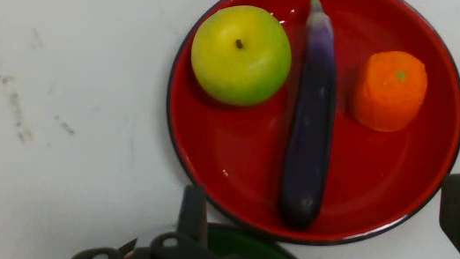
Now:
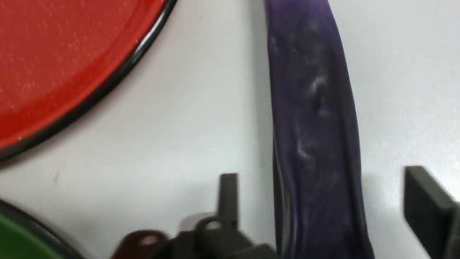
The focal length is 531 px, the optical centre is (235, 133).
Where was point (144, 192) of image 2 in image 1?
out of view
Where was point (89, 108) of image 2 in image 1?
[362, 238]
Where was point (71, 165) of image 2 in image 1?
out of view
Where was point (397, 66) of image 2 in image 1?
out of view
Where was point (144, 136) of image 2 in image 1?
out of view
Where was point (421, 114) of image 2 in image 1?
out of view
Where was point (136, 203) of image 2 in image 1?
out of view
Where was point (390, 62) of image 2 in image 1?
out of view
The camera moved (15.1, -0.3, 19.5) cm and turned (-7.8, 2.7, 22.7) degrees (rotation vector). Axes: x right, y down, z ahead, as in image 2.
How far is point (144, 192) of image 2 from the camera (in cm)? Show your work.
Match in image 1: out of view, so can't triangulate
Estimated depth ≈ 23.8 cm
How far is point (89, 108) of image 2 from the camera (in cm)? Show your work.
Match in image 1: (362, 238)
Lens distortion: small
Corrected for the turn = (362, 238) rotated by (7.8, -2.7, -22.7) degrees = (351, 115)
Parallax in x = 351 - 89 = 262 px
Pixels from centre = 351 - 235 = 116 px
Depth = (focal length · move right - pixels from centre · move ahead) / parallax = (531 · 15.1 - 116 · 19.5) / 262 = (8018.1 - 2262) / 262 = 5756.1 / 262 = 22.0 cm
